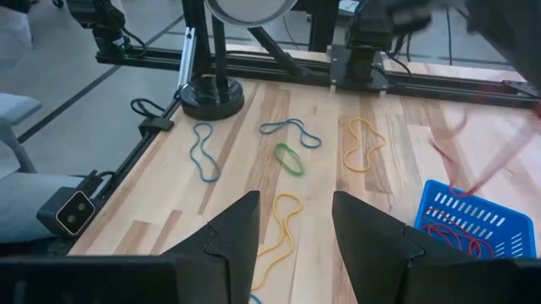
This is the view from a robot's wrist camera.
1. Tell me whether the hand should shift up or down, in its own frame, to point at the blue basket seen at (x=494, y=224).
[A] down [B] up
[A]
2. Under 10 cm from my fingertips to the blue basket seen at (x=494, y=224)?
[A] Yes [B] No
[B]
